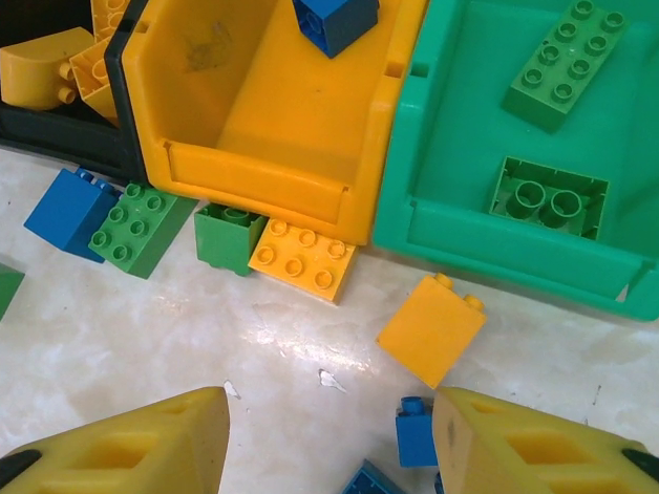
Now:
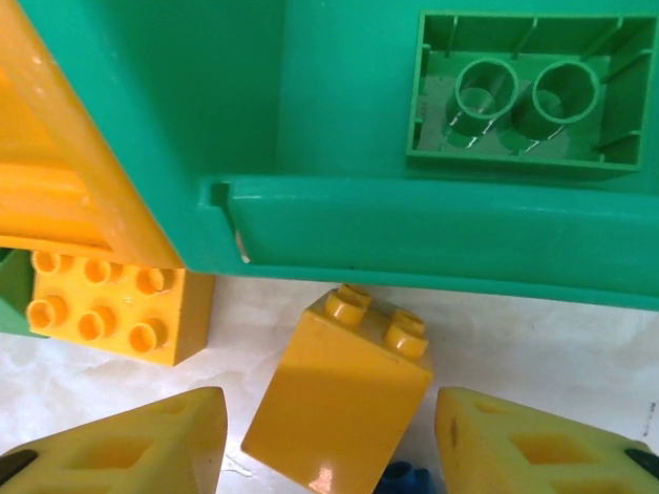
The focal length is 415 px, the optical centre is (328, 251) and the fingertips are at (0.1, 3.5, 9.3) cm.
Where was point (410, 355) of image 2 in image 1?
[477, 307]
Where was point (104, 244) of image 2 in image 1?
[329, 221]
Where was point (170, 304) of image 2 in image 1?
[340, 266]
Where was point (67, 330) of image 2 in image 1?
[277, 267]
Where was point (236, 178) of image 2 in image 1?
[420, 200]
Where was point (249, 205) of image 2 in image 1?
[425, 213]
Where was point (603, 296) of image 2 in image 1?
[576, 291]
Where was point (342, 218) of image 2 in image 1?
[464, 228]
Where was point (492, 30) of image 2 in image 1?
[535, 171]
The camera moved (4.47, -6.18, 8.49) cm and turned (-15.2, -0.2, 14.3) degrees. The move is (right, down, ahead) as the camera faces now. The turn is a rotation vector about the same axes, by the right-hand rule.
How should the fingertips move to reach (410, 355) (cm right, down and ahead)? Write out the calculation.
Same point in image 1: (477, 307)
Lens distortion: small
Without the rotation = (477, 307) rotated by (15.2, 0.2, -14.3) degrees = (476, 158)
Disparity in y = 158 − 355 = -197 px
Pixels from centre = 158 − 251 = -93 px
Depth = (focal length × move down − pixels from centre × move ahead) / disparity = (415 × (-6.18) − (-93) × 8.49) / (-197) = (-2564.7 − (-789.57)) / (-197) = -1775.13 / (-197) = 9.0 cm
Right of the camera = (x − centre x) × depth / focal length = (410 − 328) × 9.0 / 415 = 1.8 cm
Down from the camera = (y − centre y) × depth / focal length = (355 − 251) × 9.0 / 415 = 2.3 cm
From the fingertips = (right, down, depth) − fingertips = (1.8, 2.3, 9.0) − (0.1, 3.5, 9.3) = (1.7, -1.2, -0.3) cm
Is that point where the fingertips would close? maybe
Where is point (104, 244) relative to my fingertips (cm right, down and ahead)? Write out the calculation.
Same point in image 1: (329, 221)
Lens distortion: small
Without the rotation = (329, 221) rotated by (15.2, 0.2, -14.3) degrees = (308, 107)
Disparity in x = 308 − 104 = 204 px
Pixels from centre = 308 − 328 = -20 px
Depth = (focal length × move right − pixels from centre × move ahead) / disparity = (415 × 4.47 − (-20) × 8.49) / 204 = (1855.05 − (-169.8)) / 204 = 2024.85 / 204 = 9.9 cm
Right of the camera = (x − centre x) × depth / focal length = (104 − 328) × 9.9 / 415 = -5.3 cm
Down from the camera = (y − centre y) × depth / focal length = (244 − 251) × 9.9 / 415 = -0.2 cm
From the fingertips = (right, down, depth) − fingertips = (-5.3, -0.2, 9.9) − (0.1, 3.5, 9.3) = (-5.4, -3.7, 0.6) cm
Is that point where the fingertips would close? no
